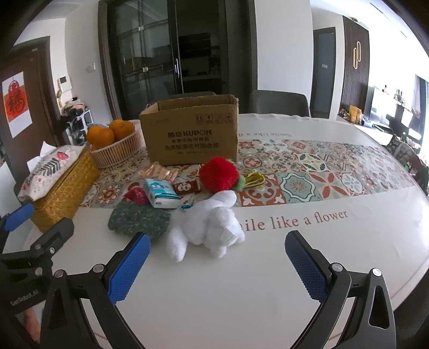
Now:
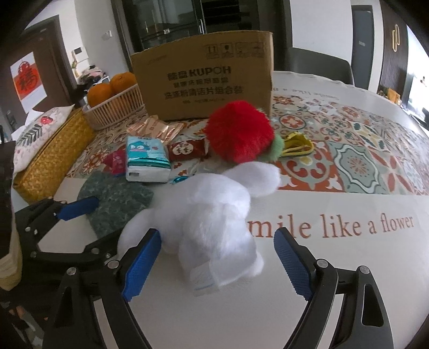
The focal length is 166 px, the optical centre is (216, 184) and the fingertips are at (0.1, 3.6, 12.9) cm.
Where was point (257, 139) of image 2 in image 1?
[230, 179]
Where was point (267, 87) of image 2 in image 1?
[234, 142]
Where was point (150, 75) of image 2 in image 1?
[155, 132]
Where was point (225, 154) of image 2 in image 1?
[212, 190]
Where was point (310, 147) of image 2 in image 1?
[262, 179]
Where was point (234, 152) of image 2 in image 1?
[217, 189]
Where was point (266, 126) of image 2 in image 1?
[235, 171]
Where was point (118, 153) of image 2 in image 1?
[139, 190]
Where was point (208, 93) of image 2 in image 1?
[195, 147]
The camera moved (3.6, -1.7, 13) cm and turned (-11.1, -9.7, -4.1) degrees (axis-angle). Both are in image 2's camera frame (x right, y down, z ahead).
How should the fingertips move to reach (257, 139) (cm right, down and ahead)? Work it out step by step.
Match in image 1: (230, 179)
Lens distortion: small
Without the rotation = (230, 179) rotated by (11.1, 9.7, 4.1) degrees = (261, 148)
Shift in y = 148 − 139 = 9 px, too small to triangulate
Depth by eye ≈ 16.2 cm
Right of the camera ≈ 4.1 cm
Down from the camera ≈ -4.7 cm
Offset = (right, down, depth) − fingertips = (4.1, -4.7, 16.2) − (0.1, 3.6, 12.9) = (4.0, -8.3, 3.3) cm
Between the fingers? no
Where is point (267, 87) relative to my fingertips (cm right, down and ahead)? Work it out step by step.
Match in image 1: (234, 142)
Lens distortion: too large to triangulate
Depth by eye ≈ 21.0 cm
Right of the camera ≈ 7.6 cm
Down from the camera ≈ -14.6 cm
Offset = (right, down, depth) − fingertips = (7.6, -14.6, 21.0) − (0.1, 3.6, 12.9) = (7.5, -18.2, 8.1) cm
Between the fingers? no
